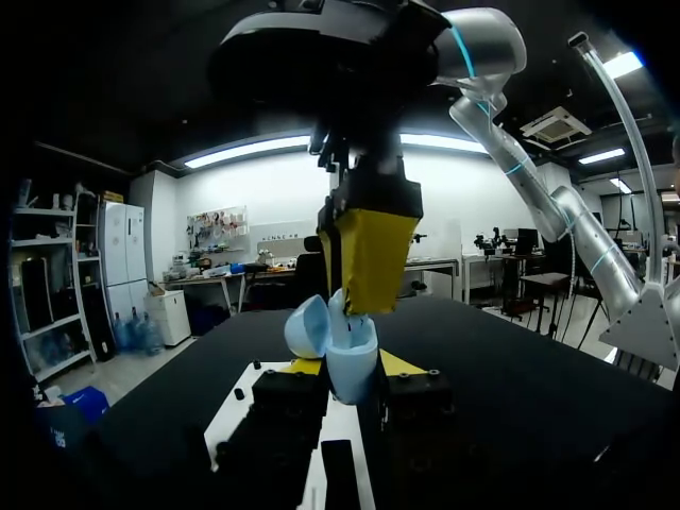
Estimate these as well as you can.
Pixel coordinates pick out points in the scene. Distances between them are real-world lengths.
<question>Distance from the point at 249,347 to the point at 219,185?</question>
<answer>I get 3.53 meters.</answer>
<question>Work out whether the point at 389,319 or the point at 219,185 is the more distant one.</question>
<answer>Probably the point at 219,185.</answer>
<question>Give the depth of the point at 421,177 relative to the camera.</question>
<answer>3.12 meters.</answer>
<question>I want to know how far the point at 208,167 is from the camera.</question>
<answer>Around 2.91 meters.</answer>
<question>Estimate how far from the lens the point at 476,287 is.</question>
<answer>3.18 meters, roughly.</answer>
